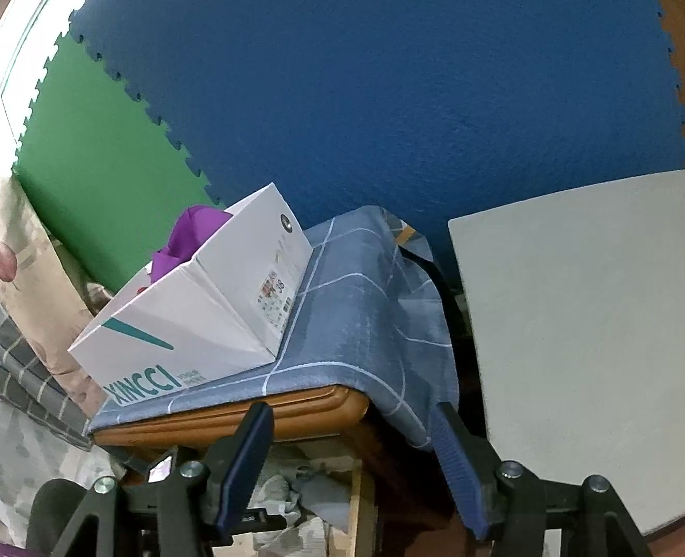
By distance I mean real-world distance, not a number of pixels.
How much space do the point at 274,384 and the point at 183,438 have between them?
0.13 m

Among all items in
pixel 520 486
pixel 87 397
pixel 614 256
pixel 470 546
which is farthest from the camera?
pixel 87 397

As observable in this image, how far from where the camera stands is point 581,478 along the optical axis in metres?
0.10

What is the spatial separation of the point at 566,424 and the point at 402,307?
0.881 ft

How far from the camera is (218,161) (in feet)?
1.82

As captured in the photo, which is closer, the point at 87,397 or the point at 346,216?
the point at 346,216

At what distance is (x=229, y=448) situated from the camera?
0.08m

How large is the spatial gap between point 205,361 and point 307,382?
11.2 centimetres

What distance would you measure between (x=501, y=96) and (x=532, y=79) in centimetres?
6.6

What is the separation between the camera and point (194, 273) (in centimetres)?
22.0

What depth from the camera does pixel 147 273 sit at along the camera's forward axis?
481 mm

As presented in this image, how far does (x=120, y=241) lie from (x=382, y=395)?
0.84 metres

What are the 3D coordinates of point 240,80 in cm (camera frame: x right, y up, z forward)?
(-17.5, 34.7, 45.2)

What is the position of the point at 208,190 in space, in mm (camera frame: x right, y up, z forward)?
(-274, 188, 600)

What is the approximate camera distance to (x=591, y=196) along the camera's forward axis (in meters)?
0.31

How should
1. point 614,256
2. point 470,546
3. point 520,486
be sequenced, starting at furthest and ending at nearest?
point 470,546, point 614,256, point 520,486

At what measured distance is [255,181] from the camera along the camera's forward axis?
56.8cm

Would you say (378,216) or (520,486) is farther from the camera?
(378,216)

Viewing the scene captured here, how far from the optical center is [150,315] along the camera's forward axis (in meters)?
0.24

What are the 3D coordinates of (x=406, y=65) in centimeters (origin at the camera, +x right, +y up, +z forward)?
(9.3, 33.1, 40.3)

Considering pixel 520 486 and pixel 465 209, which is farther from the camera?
pixel 465 209

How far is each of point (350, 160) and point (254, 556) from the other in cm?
62.8

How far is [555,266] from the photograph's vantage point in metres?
0.24
